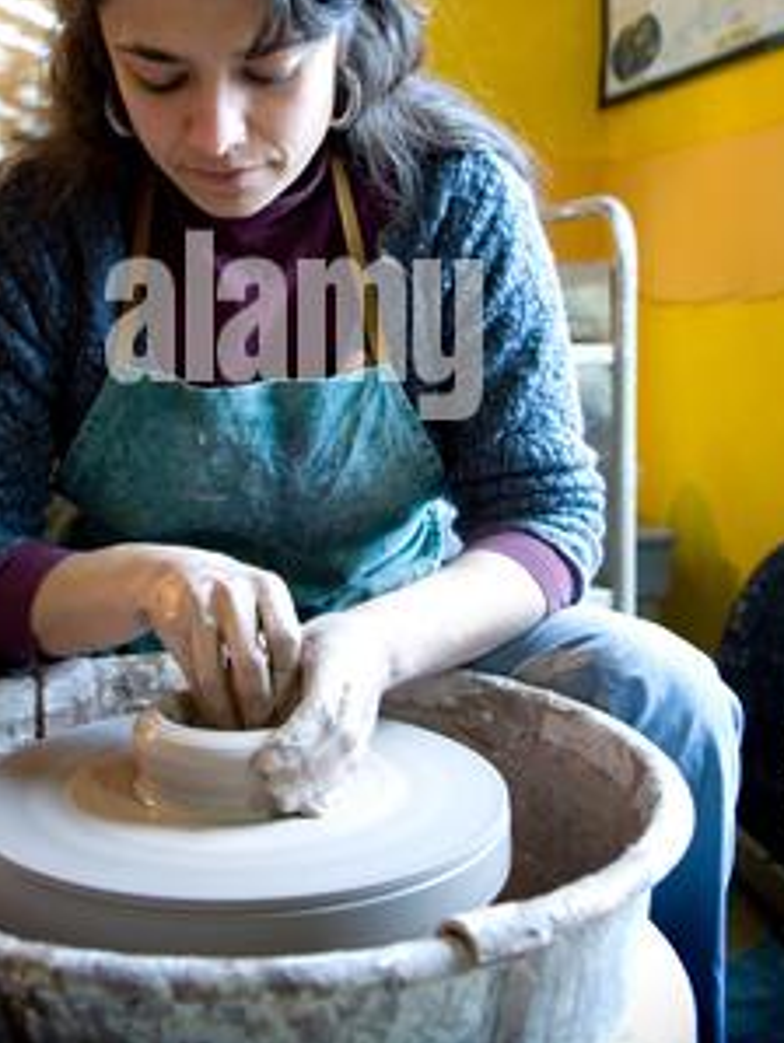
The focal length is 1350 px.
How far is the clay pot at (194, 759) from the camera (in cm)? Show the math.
Edge pixels: (131, 737), (269, 737)
Real size ≈ 7.7 cm
Size in pixels = 269 - 131 = 138 px
Depth = focal length × real size / size in pixels = 1350 × 7.7 / 138 = 75.3 cm
